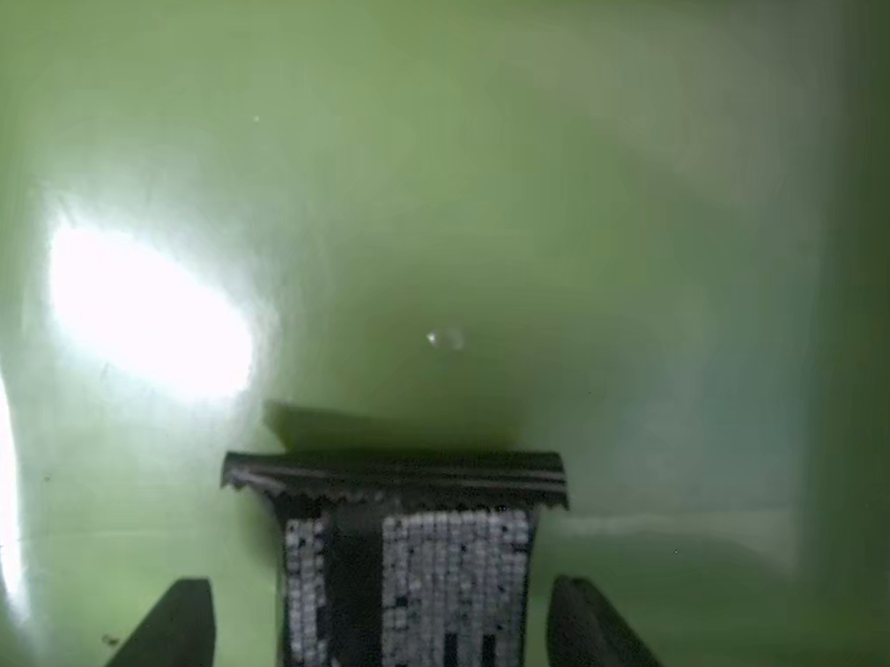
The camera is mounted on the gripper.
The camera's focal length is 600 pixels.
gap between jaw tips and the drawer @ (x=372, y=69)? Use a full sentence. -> Right now, the drawer @ (x=372, y=69) is 8.0 cm from the gripper tips.
